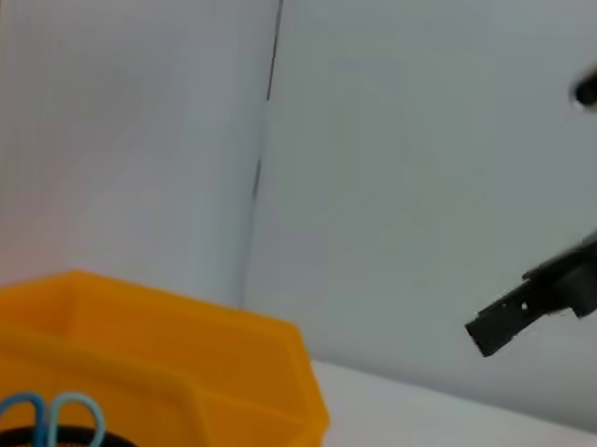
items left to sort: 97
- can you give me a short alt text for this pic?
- a yellow-orange bin in front of pale panels, with blue loops at the lower left and a dark gripper at the right.
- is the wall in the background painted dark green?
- no, the background is a pale grey-white.
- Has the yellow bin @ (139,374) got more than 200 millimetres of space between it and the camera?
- Yes
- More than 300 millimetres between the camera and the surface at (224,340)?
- Yes
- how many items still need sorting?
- there are 97 items left to sort.
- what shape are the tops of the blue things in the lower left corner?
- curved, like loops or hooks
